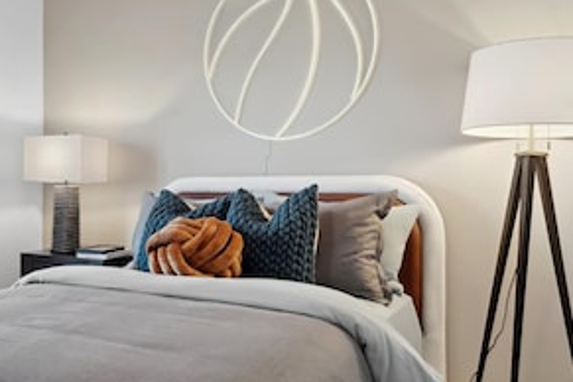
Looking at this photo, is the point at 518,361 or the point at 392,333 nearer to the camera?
the point at 392,333

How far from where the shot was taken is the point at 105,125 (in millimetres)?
3783

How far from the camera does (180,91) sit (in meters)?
3.57

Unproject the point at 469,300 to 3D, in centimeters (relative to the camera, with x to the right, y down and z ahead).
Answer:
(76, 47, 301)

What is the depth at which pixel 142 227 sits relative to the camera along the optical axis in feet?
9.59

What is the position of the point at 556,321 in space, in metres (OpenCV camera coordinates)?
(1.05, 0.52, 2.89)

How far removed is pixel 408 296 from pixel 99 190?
192 centimetres

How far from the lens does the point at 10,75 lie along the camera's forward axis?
3724 millimetres

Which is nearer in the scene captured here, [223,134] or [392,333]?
[392,333]

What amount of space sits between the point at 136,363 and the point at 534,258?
1.96 metres

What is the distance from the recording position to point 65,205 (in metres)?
3.55

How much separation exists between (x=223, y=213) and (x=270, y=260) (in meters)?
0.33

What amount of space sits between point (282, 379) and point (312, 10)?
2.21 metres

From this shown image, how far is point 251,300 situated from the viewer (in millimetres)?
2051

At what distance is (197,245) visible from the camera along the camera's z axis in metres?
2.42

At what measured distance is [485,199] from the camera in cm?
298

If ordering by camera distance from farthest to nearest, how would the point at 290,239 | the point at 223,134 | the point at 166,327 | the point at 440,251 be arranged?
the point at 223,134 → the point at 440,251 → the point at 290,239 → the point at 166,327

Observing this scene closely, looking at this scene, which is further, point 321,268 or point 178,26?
point 178,26

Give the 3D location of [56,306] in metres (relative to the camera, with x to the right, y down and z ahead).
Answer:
(-0.73, 0.37, 1.99)

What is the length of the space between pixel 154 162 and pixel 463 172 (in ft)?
5.29

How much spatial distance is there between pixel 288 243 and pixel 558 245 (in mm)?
966

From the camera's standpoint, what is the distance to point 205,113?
3.51m

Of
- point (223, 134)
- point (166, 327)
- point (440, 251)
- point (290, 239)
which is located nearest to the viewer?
point (166, 327)
